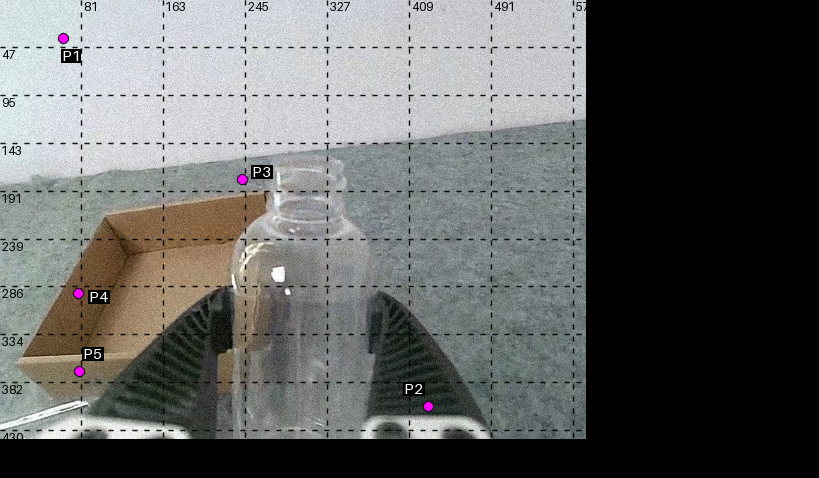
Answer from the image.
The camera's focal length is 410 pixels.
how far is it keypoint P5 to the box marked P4 Roughly 0.090 metres
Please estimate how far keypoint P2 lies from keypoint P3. Roughly 0.398 metres
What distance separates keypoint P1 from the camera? Roughly 0.416 metres
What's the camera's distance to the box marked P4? Roughly 0.332 metres
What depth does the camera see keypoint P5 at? Roughly 0.259 metres
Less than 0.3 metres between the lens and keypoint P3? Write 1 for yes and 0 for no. 0
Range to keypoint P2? Roughly 0.083 metres
